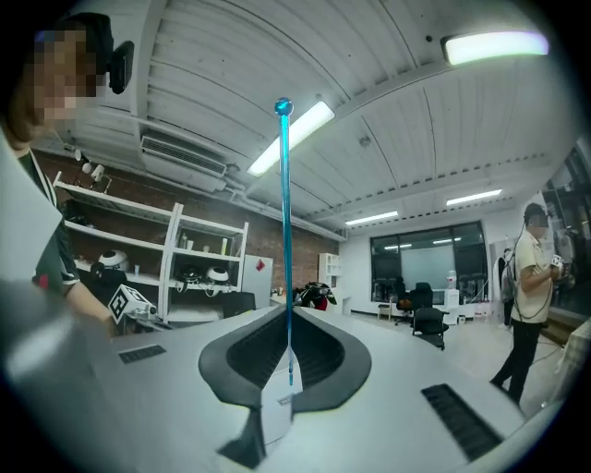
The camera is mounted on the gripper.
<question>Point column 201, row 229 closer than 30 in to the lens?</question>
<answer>No</answer>
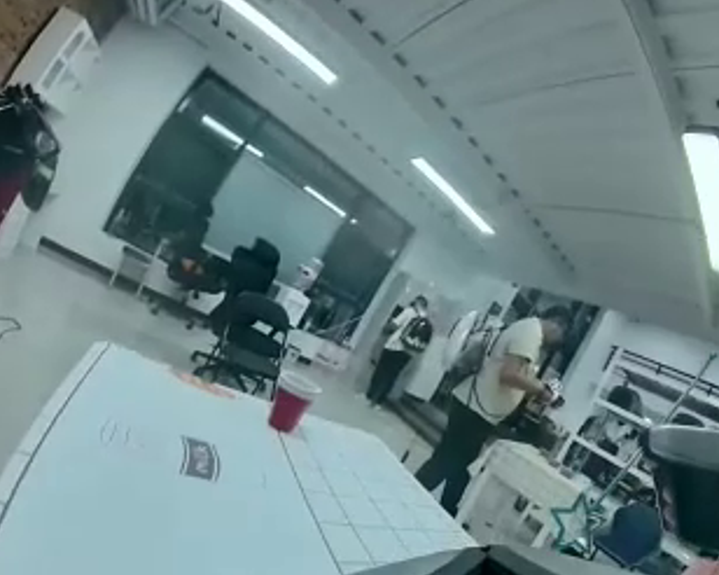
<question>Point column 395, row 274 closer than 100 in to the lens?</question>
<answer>No</answer>
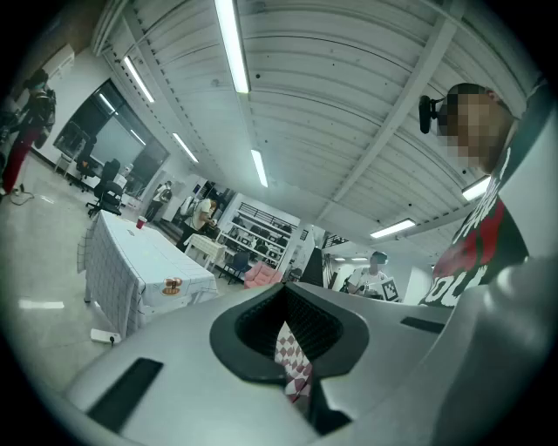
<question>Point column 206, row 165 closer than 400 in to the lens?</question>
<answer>Yes</answer>
